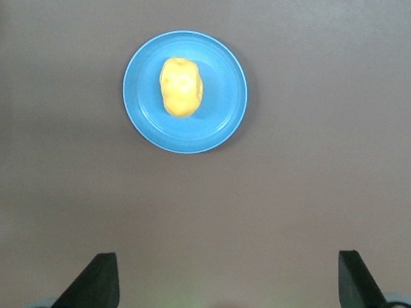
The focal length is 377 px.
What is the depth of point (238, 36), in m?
0.595
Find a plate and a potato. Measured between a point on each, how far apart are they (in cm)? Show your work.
Plate: at (224, 109), depth: about 61.2 cm
Potato: at (180, 88), depth: about 55.6 cm
Difference across the image: about 6.7 cm
Depth difference = 61.2 - 55.6 = 5.6 cm
Total distance = sqrt(difference across the image^2 + depth difference^2) = sqrt(6.7^2 + 5.6^2) = 8.7 cm
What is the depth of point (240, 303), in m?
0.705
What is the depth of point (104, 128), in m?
0.628
